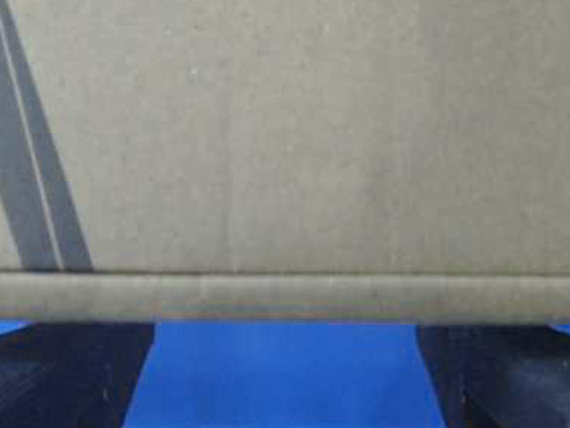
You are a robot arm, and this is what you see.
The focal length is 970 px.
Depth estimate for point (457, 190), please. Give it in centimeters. 9.1 cm
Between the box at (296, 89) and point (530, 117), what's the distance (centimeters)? 2.2 cm
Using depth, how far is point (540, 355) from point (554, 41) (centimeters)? 3.8 cm
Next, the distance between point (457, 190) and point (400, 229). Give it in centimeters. 0.6 cm
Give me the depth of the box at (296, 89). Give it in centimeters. 8.9 cm
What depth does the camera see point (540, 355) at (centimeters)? 10.9 cm
